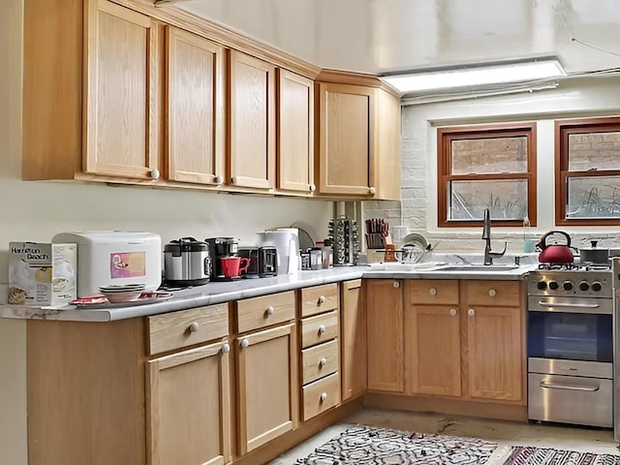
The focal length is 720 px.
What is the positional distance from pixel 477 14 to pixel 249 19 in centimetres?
108

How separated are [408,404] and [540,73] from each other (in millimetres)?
2254

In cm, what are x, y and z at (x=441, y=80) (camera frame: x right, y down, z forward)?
(87, -100, 480)

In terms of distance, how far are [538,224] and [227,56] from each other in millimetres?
2523

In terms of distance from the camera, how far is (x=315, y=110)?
4.67m

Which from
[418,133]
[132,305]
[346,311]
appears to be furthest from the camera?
[418,133]

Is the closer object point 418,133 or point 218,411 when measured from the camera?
point 218,411

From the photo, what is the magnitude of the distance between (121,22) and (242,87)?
0.94 m

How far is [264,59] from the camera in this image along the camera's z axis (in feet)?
13.3

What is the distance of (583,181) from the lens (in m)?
4.93

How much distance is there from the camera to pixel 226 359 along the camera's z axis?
3084 millimetres

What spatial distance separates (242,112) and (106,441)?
6.27ft

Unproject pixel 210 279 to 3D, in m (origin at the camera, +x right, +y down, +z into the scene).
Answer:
(-0.51, 0.24, 3.75)

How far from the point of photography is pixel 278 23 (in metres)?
3.57

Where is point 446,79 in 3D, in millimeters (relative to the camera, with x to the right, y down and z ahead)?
(898, -1006, 4781)

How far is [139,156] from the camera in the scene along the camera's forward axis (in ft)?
10.3

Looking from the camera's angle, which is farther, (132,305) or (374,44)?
(374,44)

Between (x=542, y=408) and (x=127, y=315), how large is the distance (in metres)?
2.61

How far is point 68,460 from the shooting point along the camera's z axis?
2.71 metres

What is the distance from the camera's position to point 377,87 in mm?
4898

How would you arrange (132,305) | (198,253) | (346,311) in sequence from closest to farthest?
(132,305), (198,253), (346,311)

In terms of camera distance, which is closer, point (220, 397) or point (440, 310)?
point (220, 397)

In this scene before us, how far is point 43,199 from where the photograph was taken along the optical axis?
299 centimetres
